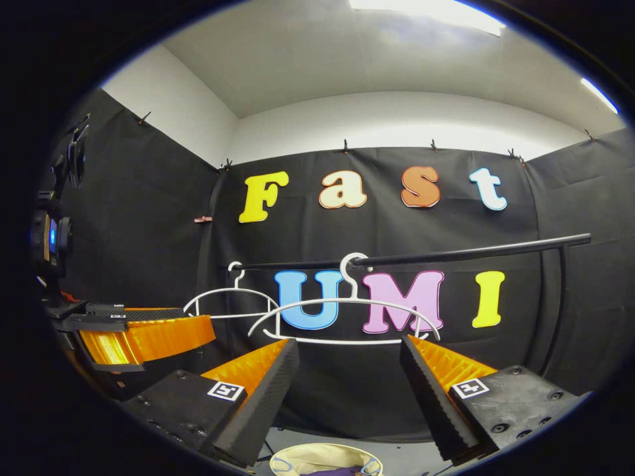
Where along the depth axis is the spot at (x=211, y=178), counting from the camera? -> 1.240 meters
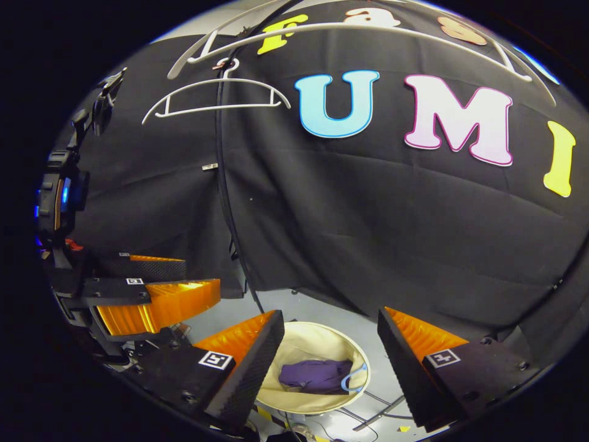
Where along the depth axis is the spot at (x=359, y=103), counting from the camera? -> 0.484 meters
